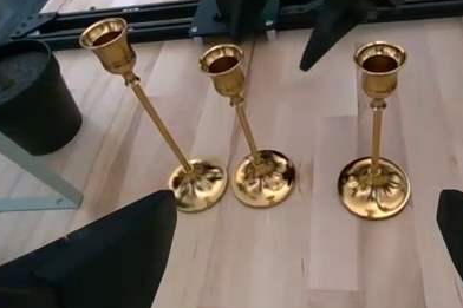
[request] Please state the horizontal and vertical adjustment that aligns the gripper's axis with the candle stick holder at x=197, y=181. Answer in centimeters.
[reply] Left by 9.1cm, down by 11.3cm.
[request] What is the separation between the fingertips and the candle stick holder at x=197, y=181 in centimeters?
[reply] About 29.5cm.
